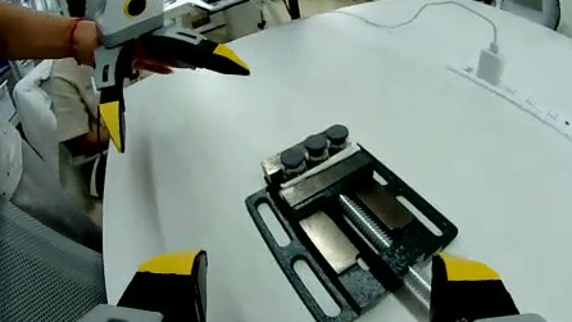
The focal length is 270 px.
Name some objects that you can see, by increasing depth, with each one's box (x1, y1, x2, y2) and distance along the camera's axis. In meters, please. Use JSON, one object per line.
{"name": "black round knob", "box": [280, 148, 305, 172], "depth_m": 0.218}
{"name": "black round knob", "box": [304, 135, 328, 158], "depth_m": 0.220}
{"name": "black round knob", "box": [324, 124, 349, 146], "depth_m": 0.227}
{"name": "white power adapter", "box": [477, 41, 504, 86], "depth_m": 0.358}

